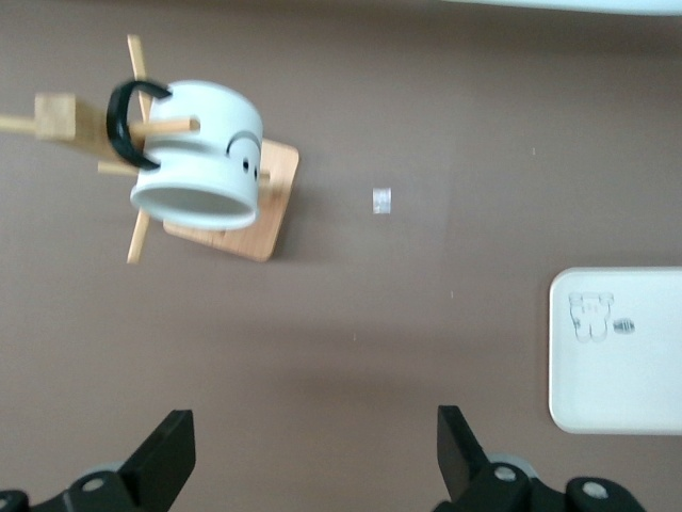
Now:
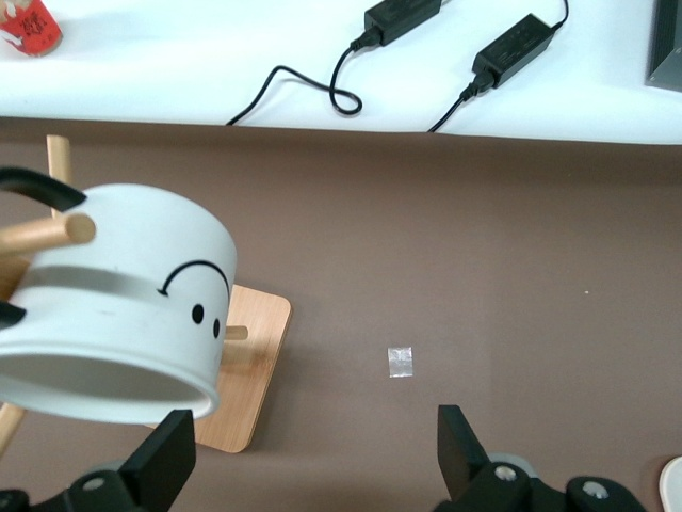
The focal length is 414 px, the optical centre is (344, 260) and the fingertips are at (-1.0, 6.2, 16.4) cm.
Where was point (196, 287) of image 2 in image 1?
[243, 149]
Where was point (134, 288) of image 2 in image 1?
[213, 151]
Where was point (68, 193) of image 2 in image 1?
[163, 90]
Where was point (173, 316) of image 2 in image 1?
[233, 167]
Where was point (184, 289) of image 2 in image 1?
[238, 151]
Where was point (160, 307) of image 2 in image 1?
[226, 162]
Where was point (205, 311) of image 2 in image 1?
[249, 164]
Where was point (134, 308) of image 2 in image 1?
[215, 163]
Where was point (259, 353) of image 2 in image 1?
[276, 191]
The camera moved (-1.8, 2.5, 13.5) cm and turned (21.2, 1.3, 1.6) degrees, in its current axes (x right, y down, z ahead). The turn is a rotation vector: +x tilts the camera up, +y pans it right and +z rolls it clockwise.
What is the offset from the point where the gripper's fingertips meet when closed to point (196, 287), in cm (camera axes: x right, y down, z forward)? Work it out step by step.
Same point in image 1: (243, 149)
Lens distortion: small
Without the rotation = (243, 149) rotated by (-21.2, -1.3, -1.6) degrees = (235, 308)
Parallax in x = 235 - 196 = 39 px
Pixels from centre = 235 - 344 = -109 px
Depth = (focal length · move right - pixels from centre · move ahead) / parallax = (414 · (-1.8) - (-109) · 13.5) / 39 = (-745.2 - (-1471.5)) / 39 = 726.3 / 39 = 18.6 cm
Right of the camera = (x - centre x) · depth / focal length = (196 - 344) · 18.6 / 414 = -6.6 cm
Down from the camera = (y - centre y) · depth / focal length = (287 - 260) · 18.6 / 414 = 1.2 cm
From the fingertips = (right, down, depth) - fingertips = (-6.6, 1.2, 18.6) - (-1.0, 6.2, 16.4) = (-5.6, -5.0, 2.2) cm
Would the fingertips close on that exact spot? no
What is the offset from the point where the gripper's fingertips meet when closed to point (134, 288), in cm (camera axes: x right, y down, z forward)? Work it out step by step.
Same point in image 1: (213, 151)
Lens distortion: small
Without the rotation = (213, 151) rotated by (-21.2, -1.3, -1.6) degrees = (205, 310)
Parallax in x = 205 - 134 = 71 px
Pixels from centre = 205 - 344 = -139 px
Depth = (focal length · move right - pixels from centre · move ahead) / parallax = (414 · (-1.8) - (-139) · 13.5) / 71 = (-745.2 - (-1876.5)) / 71 = 1131.3 / 71 = 15.9 cm
Right of the camera = (x - centre x) · depth / focal length = (134 - 344) · 15.9 / 414 = -8.1 cm
Down from the camera = (y - centre y) · depth / focal length = (288 - 260) · 15.9 / 414 = 1.1 cm
From the fingertips = (right, down, depth) - fingertips = (-8.1, 1.1, 15.9) - (-1.0, 6.2, 16.4) = (-7.1, -5.1, -0.5) cm
Would the fingertips close on that exact spot? no
